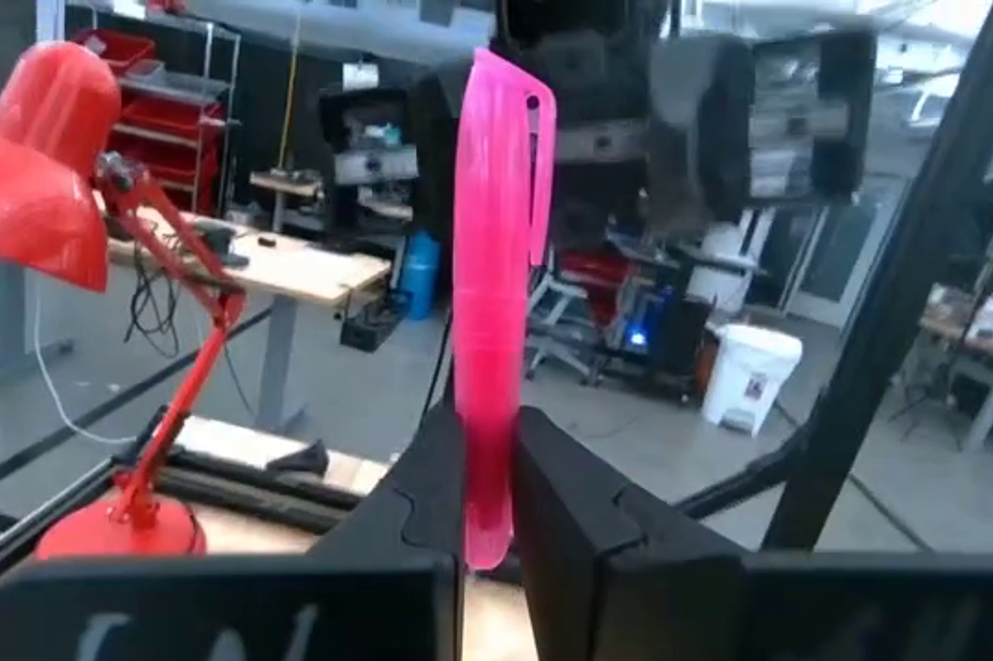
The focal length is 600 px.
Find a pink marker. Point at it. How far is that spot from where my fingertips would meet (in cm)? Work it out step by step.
Where the fingertips would meet: at (491, 441), depth ≈ 11.0 cm
Pink marker: at (502, 223), depth ≈ 9.0 cm
Ahead = object depth − fingertip depth = 9.0 − 11.0 = -2.0 cm
Right of the fingertips ≈ 0.0 cm
Down from the fingertips ≈ -3.6 cm
Straight-line distance = √(ahead² + right² + down²) = √((-2.0)² + 0.0² + (-3.6)²) = 4.1 cm
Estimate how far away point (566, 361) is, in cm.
396.1
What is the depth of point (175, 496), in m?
0.675
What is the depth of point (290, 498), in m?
0.705
